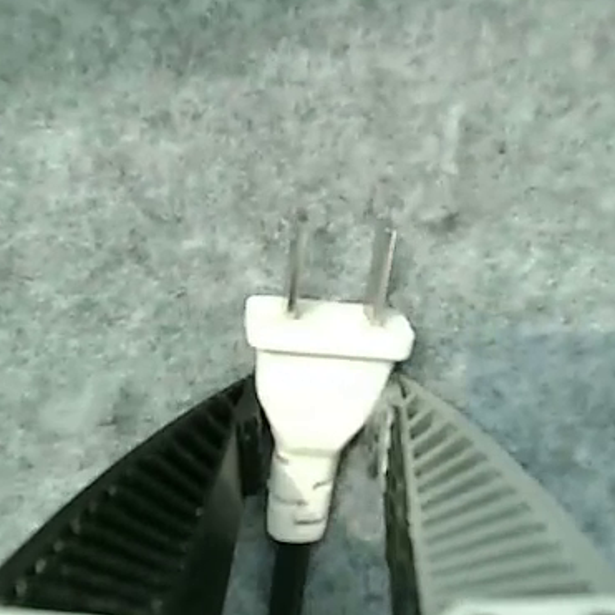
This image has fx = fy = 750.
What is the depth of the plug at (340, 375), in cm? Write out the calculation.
Physical span: about 2.2 cm
Endpoints: (255, 385), (392, 370)
Apparent span = sqrt((392 - 255)^2 + (385 - 370)^2) = 138 px
Distance from the camera = focal length * physical span / apparent span = 750 * 2.2 / 138 = 12.0 cm
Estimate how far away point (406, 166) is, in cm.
11.4
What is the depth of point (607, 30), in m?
0.111
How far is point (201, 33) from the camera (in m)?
0.110
